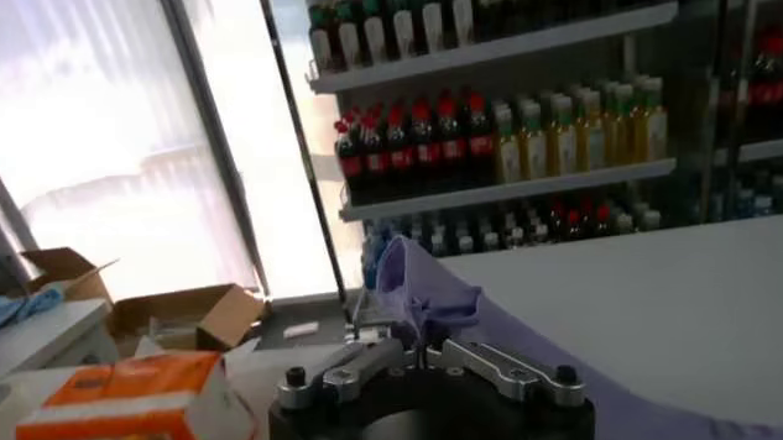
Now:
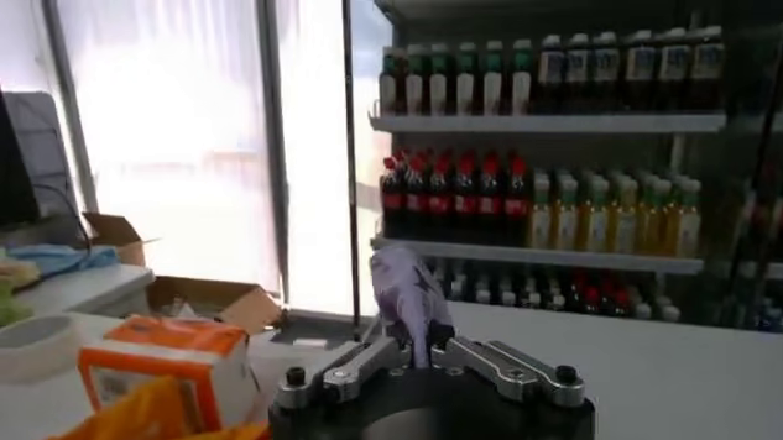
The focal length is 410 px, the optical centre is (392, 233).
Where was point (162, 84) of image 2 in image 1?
[69, 93]
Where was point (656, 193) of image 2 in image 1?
[619, 100]
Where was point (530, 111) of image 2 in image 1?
[476, 39]
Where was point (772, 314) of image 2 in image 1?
[744, 196]
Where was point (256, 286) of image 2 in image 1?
[232, 285]
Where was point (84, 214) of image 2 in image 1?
[24, 254]
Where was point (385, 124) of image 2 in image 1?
[326, 84]
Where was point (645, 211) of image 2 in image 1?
[611, 121]
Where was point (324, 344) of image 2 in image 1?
[316, 327]
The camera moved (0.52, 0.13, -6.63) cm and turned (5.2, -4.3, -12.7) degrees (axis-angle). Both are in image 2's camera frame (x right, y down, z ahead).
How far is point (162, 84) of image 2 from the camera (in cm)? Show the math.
Match in image 1: (69, 93)
Lens distortion: small
With the camera's turn undone = (69, 93) rotated by (-5.2, 4.3, 12.7) degrees = (156, 81)
Shift in x = 156 - 162 = -6 px, too small to triangulate
Depth by eye: about 199.7 cm
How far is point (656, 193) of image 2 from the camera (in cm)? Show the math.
Match in image 1: (619, 100)
Lens distortion: small
With the camera's turn undone = (619, 100) rotated by (-5.2, 4.3, 12.7) degrees = (676, 192)
Shift in x = 676 - 656 = 20 px
Pixels from centre = 676 - 392 = 284 px
Depth = (focal length * move right - pixels from centre * move ahead) / shift = (410 * 0.52 - 284 * (-6.63)) / 20 = (213.2 - (-1882.92)) / 20 = 2096.12 / 20 = 104.8 cm
